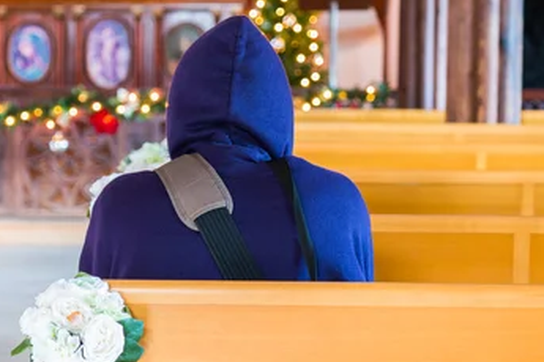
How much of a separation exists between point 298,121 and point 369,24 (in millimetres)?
9397

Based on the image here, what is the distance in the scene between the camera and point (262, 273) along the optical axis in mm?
2521

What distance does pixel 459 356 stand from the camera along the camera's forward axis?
7.62 ft

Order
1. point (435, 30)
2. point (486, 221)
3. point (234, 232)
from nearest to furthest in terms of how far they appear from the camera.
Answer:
point (234, 232) < point (486, 221) < point (435, 30)

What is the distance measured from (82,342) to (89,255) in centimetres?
54

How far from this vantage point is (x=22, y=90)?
48.6 feet

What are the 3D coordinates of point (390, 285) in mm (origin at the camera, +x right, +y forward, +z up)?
(208, 2314, -184)

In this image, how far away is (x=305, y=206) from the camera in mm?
2541

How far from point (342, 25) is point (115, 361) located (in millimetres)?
15130

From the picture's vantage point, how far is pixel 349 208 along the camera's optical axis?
2591 millimetres

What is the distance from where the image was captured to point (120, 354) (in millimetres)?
2198

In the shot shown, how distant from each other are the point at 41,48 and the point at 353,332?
13.9 meters

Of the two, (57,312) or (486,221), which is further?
(486,221)

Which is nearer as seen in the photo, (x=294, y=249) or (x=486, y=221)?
(x=294, y=249)

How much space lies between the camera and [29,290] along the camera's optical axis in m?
7.10

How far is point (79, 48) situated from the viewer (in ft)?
51.8

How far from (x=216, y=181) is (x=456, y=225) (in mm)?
1334

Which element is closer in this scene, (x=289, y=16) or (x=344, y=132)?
(x=344, y=132)

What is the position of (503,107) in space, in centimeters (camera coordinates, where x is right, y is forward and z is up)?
(146, 827, 46)

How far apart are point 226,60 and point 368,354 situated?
0.66 m

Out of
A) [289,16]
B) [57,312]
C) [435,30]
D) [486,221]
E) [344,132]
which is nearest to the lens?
[57,312]

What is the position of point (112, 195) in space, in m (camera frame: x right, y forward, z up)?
(-0.31, 2.55, -0.03)

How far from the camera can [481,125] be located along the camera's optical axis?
24.1ft
